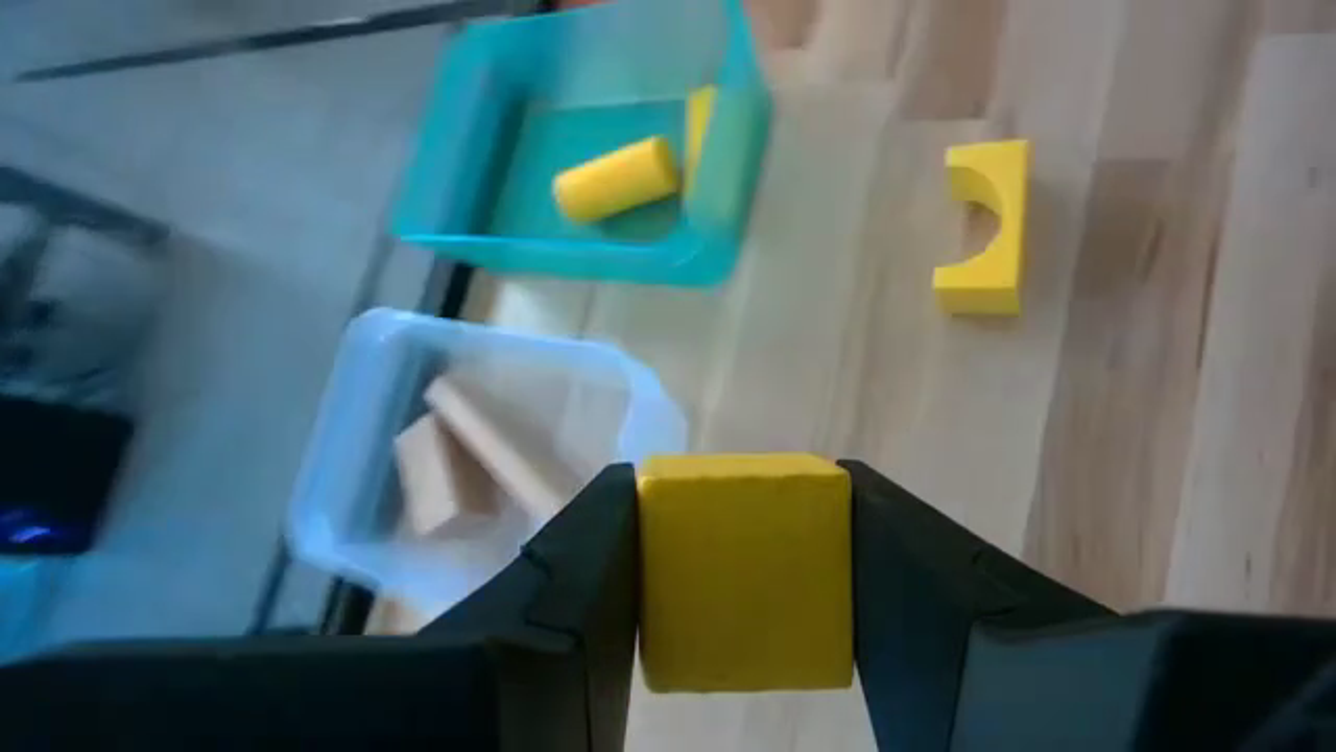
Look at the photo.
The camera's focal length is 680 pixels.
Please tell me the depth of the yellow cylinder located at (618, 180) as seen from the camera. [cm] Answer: 34.7 cm
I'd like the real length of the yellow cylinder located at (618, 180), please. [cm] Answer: 6.4 cm
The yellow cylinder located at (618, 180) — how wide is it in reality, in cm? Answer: 2.8 cm
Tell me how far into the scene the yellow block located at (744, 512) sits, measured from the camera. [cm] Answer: 9.0 cm
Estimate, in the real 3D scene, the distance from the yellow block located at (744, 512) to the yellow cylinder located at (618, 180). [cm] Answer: 28.6 cm
